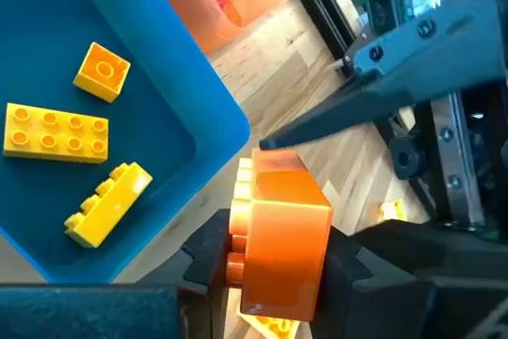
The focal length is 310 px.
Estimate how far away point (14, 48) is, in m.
0.223
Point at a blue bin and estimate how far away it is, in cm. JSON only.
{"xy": [12, 43], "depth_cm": 22.3}
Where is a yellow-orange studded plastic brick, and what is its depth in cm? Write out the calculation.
Pixel: (50, 135)
Edges: (54, 159), (58, 111)
Span in the image = √((58 - 54)² + (159 - 111)²) = 48 px
Real span ≈ 3.4 cm
Distance = focal length · real span / span in the image = 310 · 3.4 / 48 = 22.0 cm
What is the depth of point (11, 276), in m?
0.197
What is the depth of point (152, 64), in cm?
28.1
